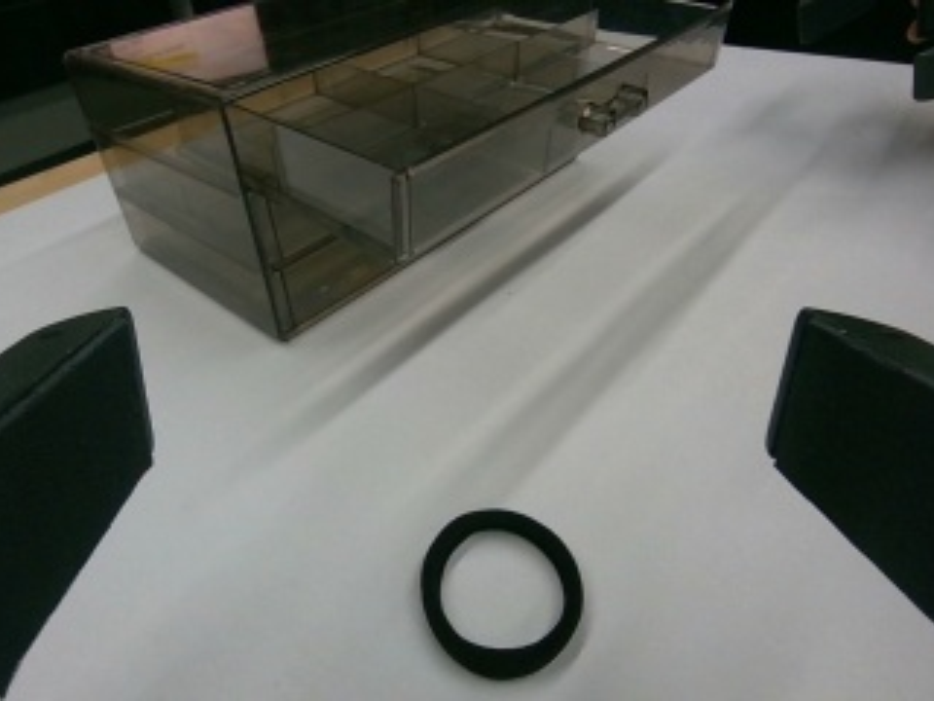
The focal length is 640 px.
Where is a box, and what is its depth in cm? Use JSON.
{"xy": [366, 92], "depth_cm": 25.6}
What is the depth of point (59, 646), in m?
0.177
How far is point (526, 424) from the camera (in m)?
0.230
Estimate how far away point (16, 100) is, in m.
1.468
